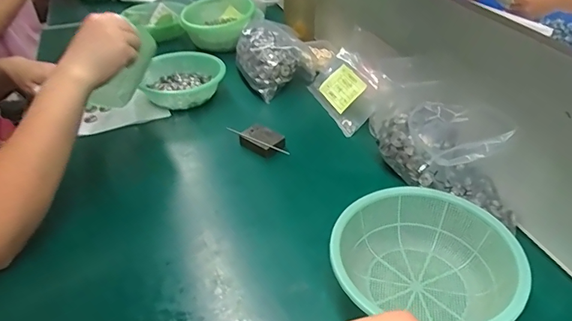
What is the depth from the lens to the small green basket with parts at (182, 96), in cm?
82.8
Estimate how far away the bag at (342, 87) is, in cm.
77.0
